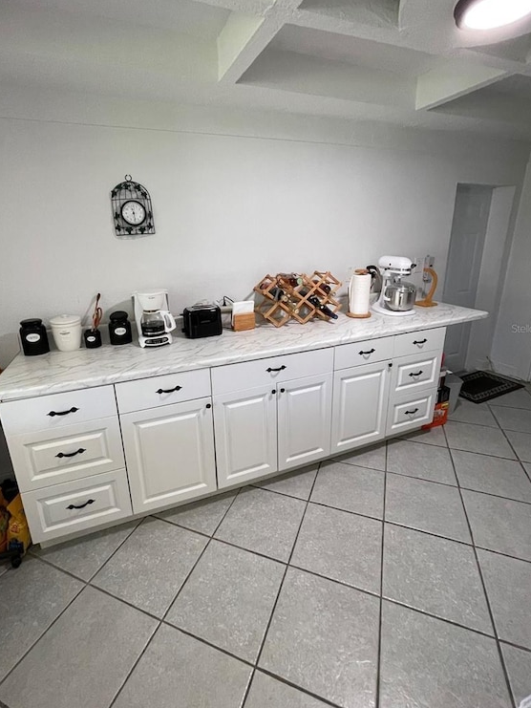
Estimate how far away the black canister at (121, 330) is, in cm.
193.8
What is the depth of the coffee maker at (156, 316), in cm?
194.1
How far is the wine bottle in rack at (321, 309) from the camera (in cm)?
236.9
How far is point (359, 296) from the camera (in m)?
2.42
